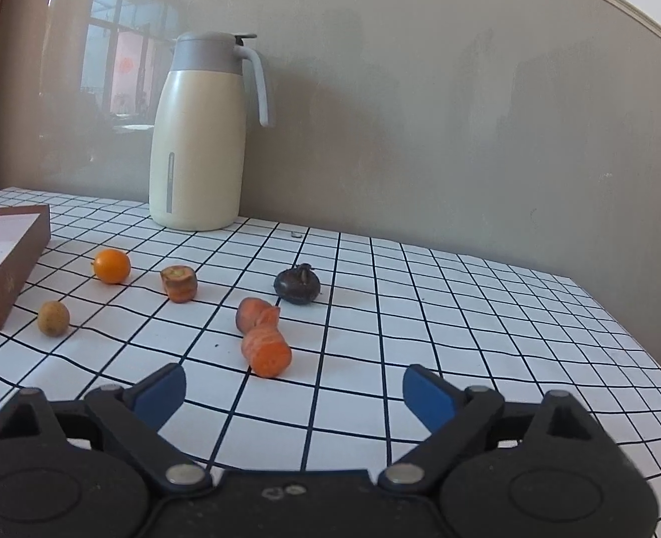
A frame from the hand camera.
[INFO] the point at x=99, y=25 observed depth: 48.7 cm
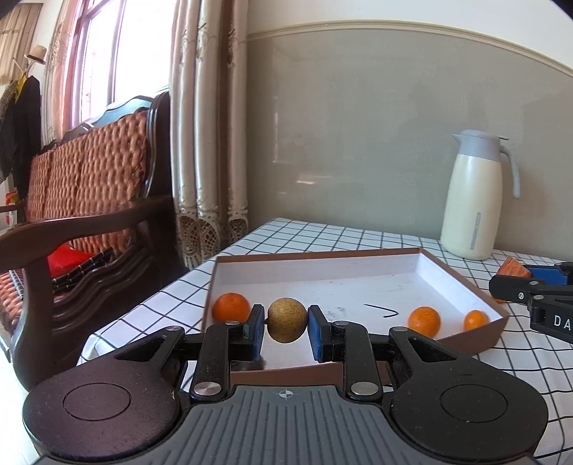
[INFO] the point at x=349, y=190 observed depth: 67.4 cm
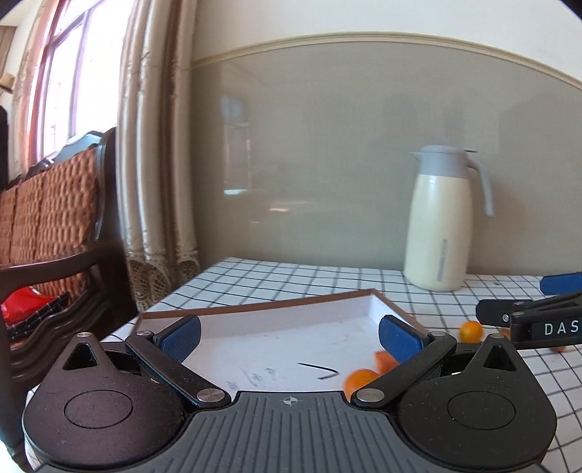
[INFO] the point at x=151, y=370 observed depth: 7.0 cm
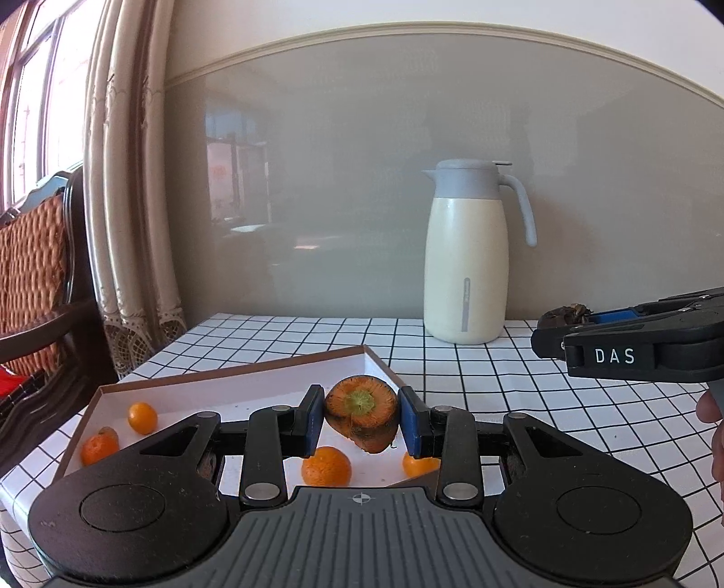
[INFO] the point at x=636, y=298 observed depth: 54.0 cm
